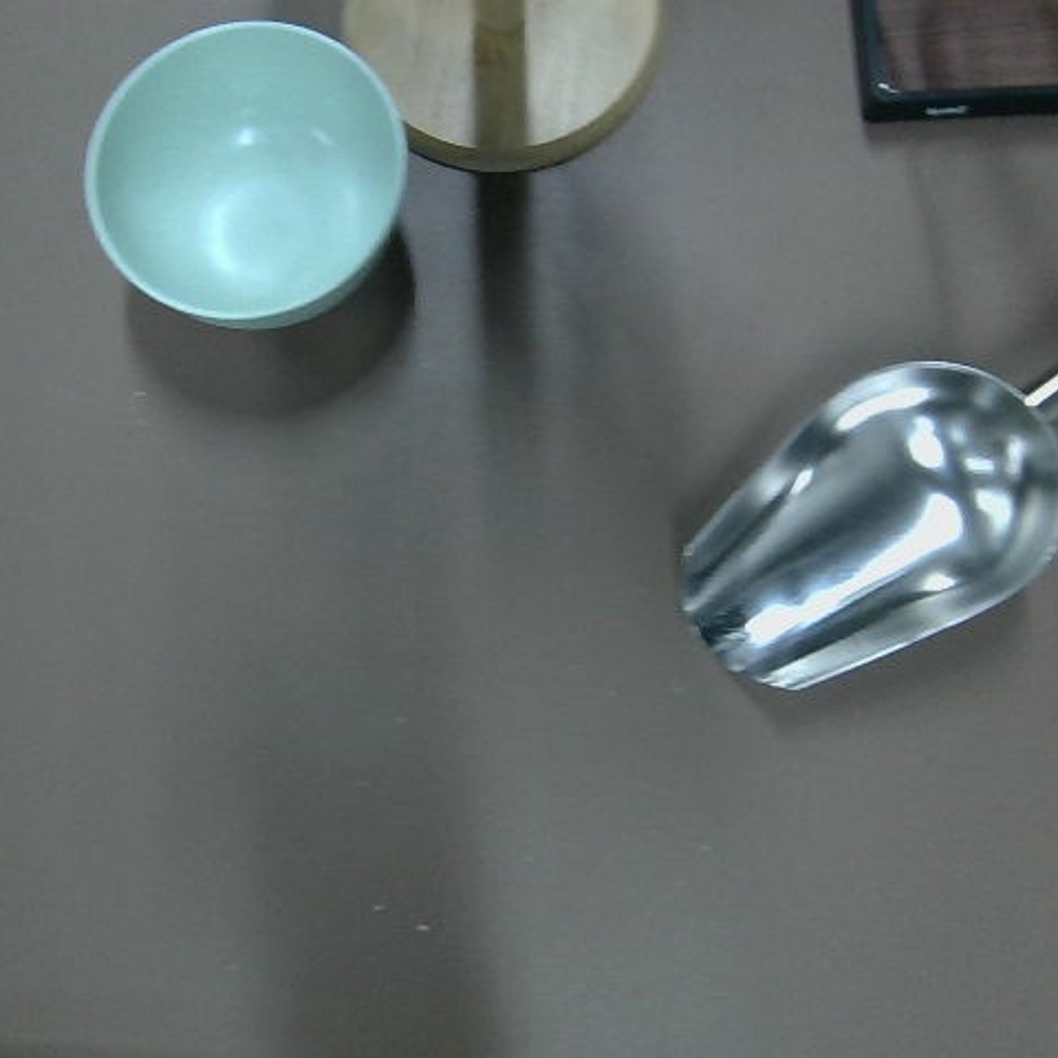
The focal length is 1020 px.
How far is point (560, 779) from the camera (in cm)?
41.9
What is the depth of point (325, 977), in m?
0.41
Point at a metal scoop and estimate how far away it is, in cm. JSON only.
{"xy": [911, 508], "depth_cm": 40.7}
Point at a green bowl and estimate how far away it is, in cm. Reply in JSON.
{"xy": [245, 155], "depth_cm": 47.1}
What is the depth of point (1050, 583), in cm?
41.6
